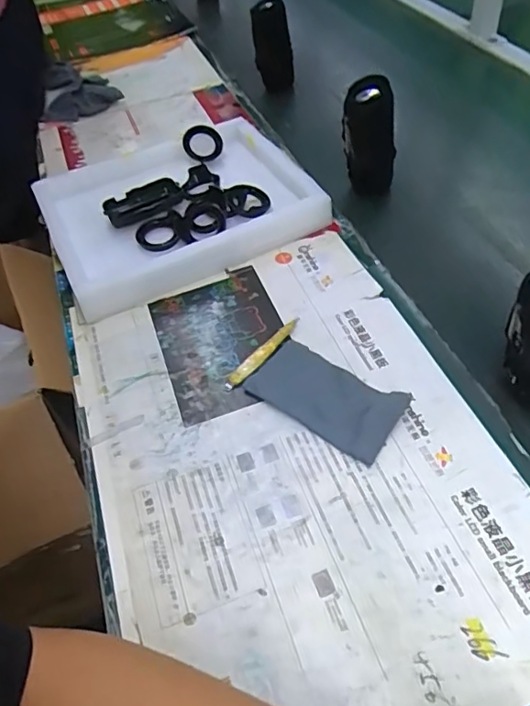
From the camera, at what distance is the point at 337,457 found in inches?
20.43

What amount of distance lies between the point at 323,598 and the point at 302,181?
0.556 metres

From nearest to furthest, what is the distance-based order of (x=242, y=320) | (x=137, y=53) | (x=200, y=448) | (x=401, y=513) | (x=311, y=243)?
(x=401, y=513) < (x=200, y=448) < (x=242, y=320) < (x=311, y=243) < (x=137, y=53)

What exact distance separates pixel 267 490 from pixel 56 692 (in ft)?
0.748

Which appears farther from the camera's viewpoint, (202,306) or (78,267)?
(78,267)

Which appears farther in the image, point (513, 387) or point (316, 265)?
point (316, 265)

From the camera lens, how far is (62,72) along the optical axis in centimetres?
116.2

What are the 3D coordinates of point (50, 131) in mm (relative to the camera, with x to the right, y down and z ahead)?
(-405, -419, 1026)

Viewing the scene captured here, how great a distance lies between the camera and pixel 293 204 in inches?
29.32

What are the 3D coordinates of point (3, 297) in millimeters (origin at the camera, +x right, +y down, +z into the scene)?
(-451, -95, 933)

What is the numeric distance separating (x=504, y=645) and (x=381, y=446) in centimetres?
18.5

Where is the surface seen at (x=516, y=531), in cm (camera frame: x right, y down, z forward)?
(21.2, 15.0, 45.7)

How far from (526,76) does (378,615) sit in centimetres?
124.6

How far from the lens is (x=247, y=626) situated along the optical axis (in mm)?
431

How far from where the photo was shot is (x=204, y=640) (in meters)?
0.425

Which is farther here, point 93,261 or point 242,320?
point 93,261

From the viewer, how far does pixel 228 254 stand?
2.325 feet

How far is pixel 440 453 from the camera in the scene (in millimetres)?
510

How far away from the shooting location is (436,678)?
15.50 inches

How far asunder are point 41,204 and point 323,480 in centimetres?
59.3

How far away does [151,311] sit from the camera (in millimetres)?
680

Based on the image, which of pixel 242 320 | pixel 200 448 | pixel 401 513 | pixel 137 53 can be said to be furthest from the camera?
pixel 137 53

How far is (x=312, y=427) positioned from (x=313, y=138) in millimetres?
736
